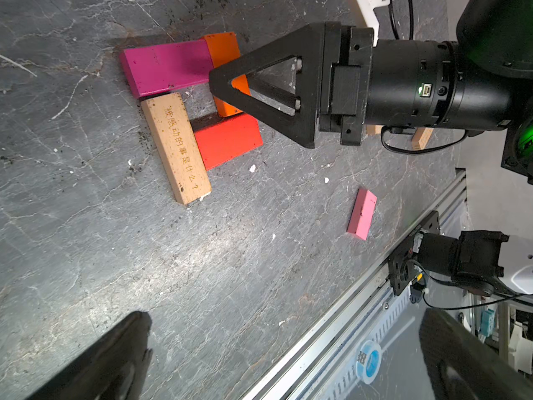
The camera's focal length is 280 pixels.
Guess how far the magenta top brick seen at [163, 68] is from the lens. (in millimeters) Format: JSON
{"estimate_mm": 196}
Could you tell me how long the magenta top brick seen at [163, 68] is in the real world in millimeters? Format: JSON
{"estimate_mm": 61}
